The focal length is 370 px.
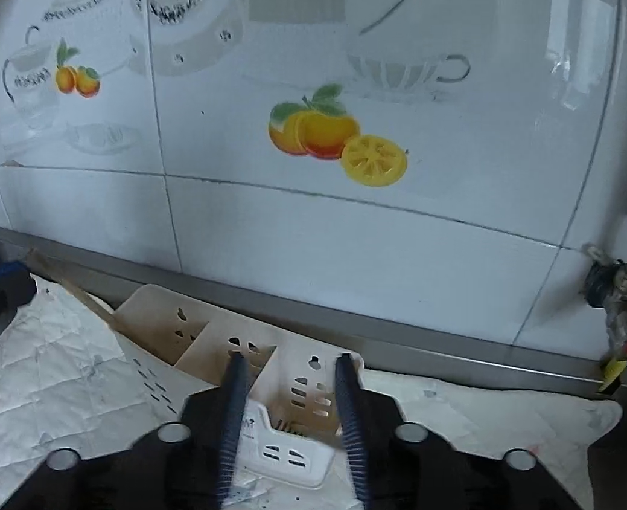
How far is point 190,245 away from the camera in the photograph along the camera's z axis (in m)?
0.341

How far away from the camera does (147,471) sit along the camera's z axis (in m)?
0.059

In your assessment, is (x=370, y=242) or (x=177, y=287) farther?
(x=177, y=287)

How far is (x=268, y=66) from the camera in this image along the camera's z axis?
229mm

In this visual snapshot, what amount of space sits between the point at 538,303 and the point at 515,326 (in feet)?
0.104

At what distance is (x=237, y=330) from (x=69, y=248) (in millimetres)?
278

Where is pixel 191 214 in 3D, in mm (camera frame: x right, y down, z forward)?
(-109, -37, 319)

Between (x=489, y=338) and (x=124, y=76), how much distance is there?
0.390 metres

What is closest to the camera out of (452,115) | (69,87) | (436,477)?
(436,477)

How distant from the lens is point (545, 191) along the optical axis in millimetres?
222

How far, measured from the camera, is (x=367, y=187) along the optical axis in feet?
0.861

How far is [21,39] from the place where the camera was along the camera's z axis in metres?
0.246

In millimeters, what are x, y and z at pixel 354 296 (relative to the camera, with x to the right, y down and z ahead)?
(36, 36, 322)

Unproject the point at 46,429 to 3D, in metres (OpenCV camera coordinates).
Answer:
(-0.293, 0.192, 0.298)

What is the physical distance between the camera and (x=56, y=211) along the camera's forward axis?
14.65 inches

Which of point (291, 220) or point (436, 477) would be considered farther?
point (291, 220)

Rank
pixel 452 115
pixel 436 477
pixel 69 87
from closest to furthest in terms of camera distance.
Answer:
pixel 436 477 → pixel 452 115 → pixel 69 87

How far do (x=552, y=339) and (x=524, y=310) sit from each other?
0.168ft

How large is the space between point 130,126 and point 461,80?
263mm

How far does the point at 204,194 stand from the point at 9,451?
1.189ft

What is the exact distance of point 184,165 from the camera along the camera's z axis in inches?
11.47

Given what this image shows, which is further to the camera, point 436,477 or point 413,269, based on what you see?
point 413,269

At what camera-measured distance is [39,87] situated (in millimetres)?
276
